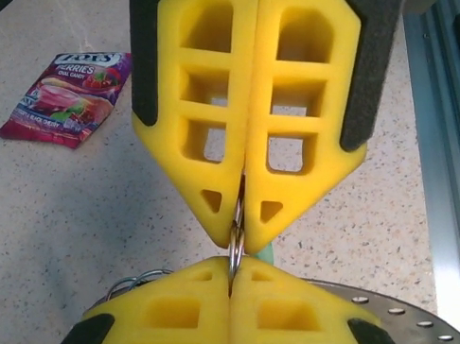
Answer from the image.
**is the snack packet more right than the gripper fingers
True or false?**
false

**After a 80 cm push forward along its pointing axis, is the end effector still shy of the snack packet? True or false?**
false

